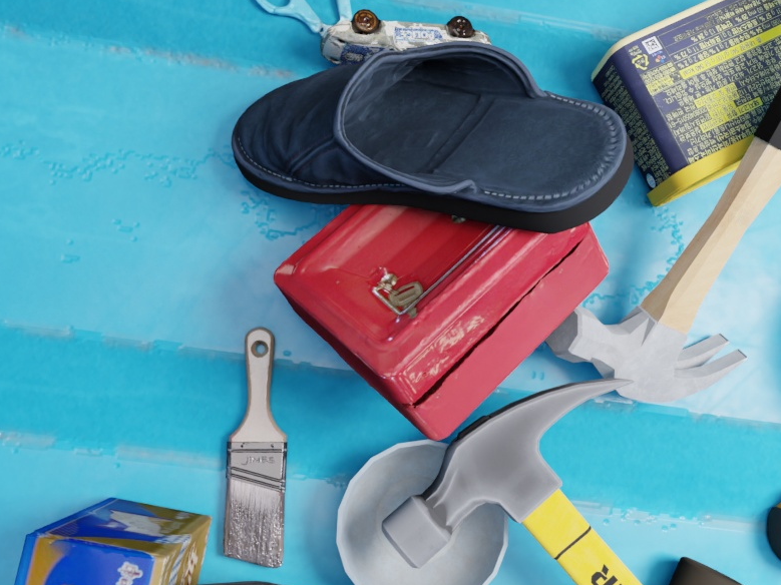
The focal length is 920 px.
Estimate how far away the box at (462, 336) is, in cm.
55.0
